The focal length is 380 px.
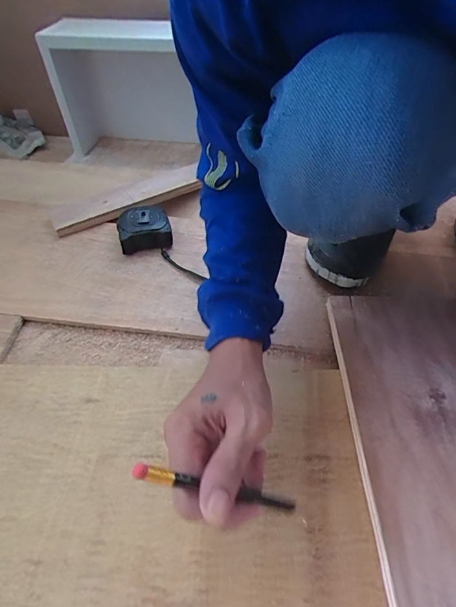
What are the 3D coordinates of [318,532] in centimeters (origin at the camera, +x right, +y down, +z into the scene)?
(8.4, 21.5, 35.6)

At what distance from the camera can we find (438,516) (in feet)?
1.151

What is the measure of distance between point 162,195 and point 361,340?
1.471 ft

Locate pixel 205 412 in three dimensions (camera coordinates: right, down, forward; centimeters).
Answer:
(-1.6, 7.6, 26.6)

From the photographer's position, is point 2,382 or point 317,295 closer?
point 2,382

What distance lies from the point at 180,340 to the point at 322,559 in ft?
0.969

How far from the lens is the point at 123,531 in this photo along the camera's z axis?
1.156 feet

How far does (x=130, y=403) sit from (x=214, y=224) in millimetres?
223

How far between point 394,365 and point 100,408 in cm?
34.3

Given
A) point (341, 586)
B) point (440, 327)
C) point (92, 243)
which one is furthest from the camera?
point (92, 243)

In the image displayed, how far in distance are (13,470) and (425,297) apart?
55.2 cm

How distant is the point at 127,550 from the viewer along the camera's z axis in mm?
343

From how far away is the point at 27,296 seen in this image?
1.788ft

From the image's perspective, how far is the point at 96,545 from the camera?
34.5 cm

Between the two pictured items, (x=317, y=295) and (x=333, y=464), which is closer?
(x=333, y=464)

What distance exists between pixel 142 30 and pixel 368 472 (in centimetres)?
104.1

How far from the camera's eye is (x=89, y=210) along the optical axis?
2.176ft

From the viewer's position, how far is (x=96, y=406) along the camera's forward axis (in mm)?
433

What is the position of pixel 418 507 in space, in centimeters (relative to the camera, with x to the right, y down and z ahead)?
(17.8, 19.0, 35.6)

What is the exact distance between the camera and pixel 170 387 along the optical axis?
44.7cm

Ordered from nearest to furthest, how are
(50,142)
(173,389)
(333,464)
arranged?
(333,464), (173,389), (50,142)

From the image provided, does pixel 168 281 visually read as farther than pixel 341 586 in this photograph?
Yes

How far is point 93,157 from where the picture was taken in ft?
2.944
